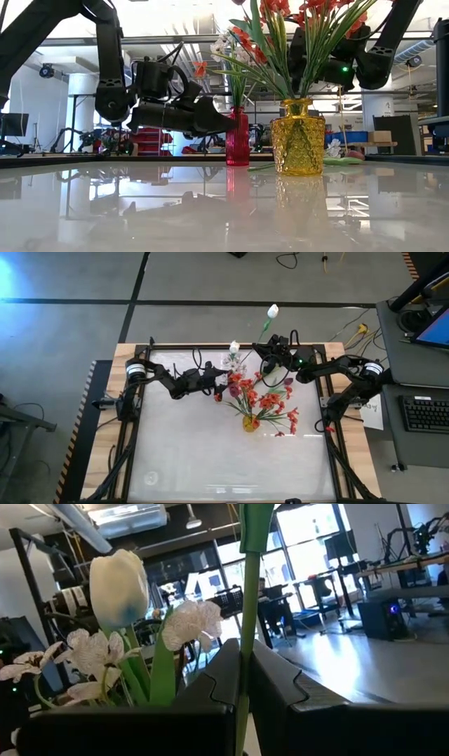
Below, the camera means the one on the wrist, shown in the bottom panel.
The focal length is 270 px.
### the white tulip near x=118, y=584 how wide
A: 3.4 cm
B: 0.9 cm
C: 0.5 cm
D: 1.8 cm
A: 3.4 cm

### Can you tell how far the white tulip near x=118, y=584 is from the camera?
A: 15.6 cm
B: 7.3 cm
A: 15.6 cm

